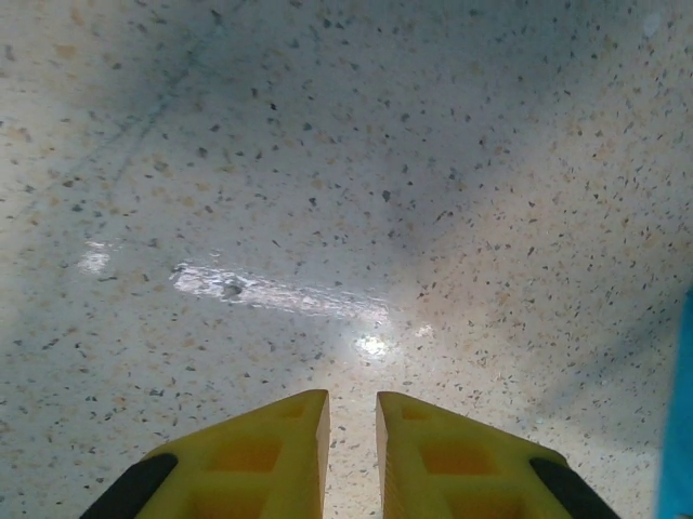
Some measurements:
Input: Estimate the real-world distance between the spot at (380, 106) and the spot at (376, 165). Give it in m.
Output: 0.02 m
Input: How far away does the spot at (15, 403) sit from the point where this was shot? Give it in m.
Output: 0.16 m
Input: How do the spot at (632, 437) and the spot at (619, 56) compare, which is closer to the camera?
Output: the spot at (619, 56)
